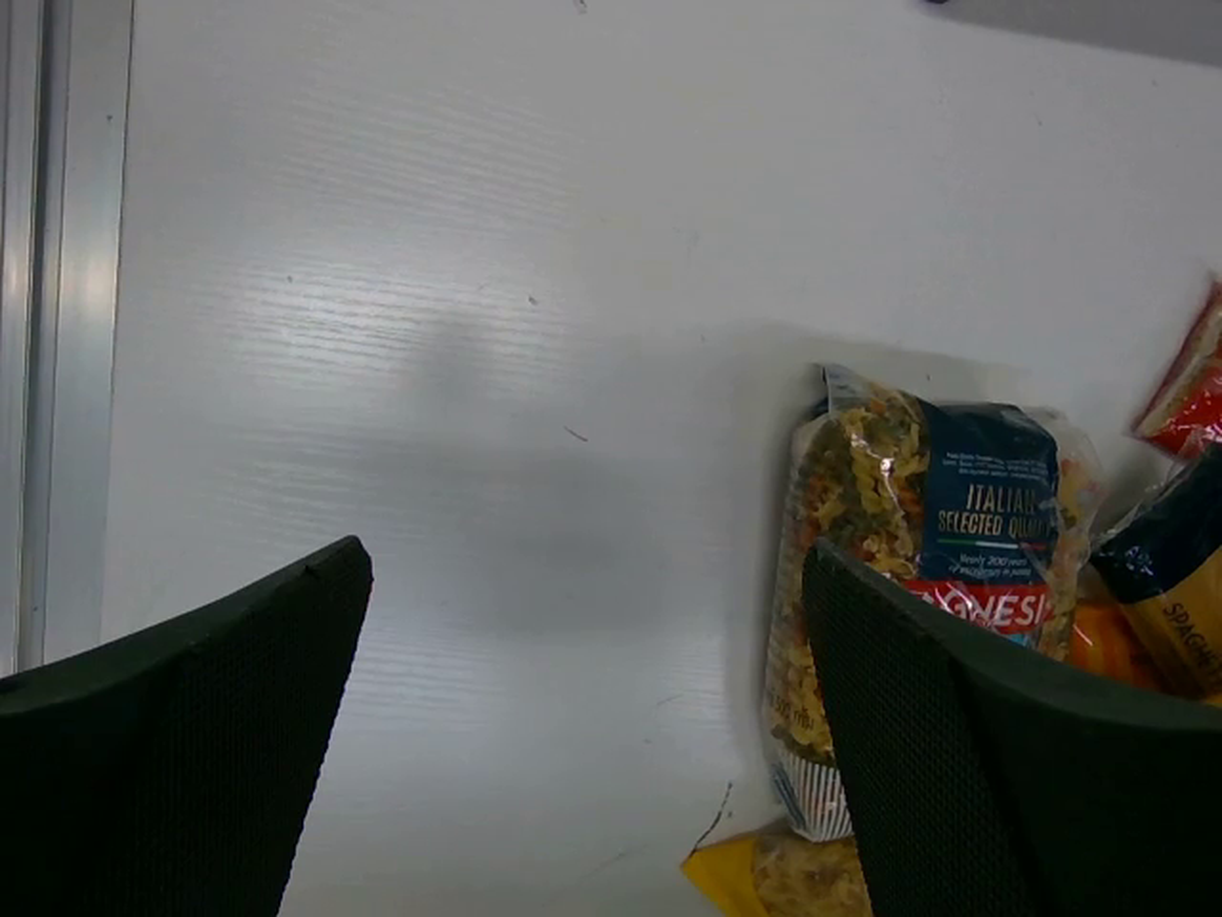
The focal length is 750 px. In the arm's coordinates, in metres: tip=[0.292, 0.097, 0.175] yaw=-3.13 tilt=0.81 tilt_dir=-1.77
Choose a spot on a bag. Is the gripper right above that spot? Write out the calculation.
Bag: pixel (965, 501)
Going straight down, the gripper lands at: (514, 466)
Error right in the image ≈ 0.162 m
Error up in the image ≈ -0.009 m
Image right, in the arm's axes = (cos(yaw), sin(yaw)) = (cos(-3.13), sin(-3.13)) = (-1.000, -0.012)
Image up, in the arm's axes = (-sin(yaw), cos(yaw)) = (0.012, -1.000)
Move = error right × image right + error up × image up = 0.162 × (-1.000, -0.012) + (-0.009) × (0.012, -1.000) = (-0.162, 0.007) m
Target = tip + move = (0.292, 0.097) + (-0.162, 0.007) = (0.130, 0.104) m
Distance to move = √((-0.162)² + 0.007²) = 0.162 m
Lined up (within 0.02 m)? 0.162 ≥ 0.02, so no
